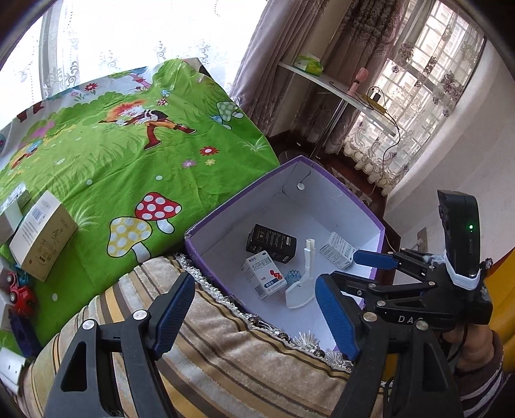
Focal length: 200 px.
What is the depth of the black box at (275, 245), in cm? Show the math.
Physical size ~ 8.8 cm
Edges: (248, 236), (295, 252)
Apparent size = sqrt((295 - 248)**2 + (252 - 236)**2) = 50 px
Depth = focal length * physical size / apparent size = 200 * 8.8 / 50 = 35.2 cm
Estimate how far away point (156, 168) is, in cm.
27.8
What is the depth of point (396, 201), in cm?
124.2
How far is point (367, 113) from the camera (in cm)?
67.5
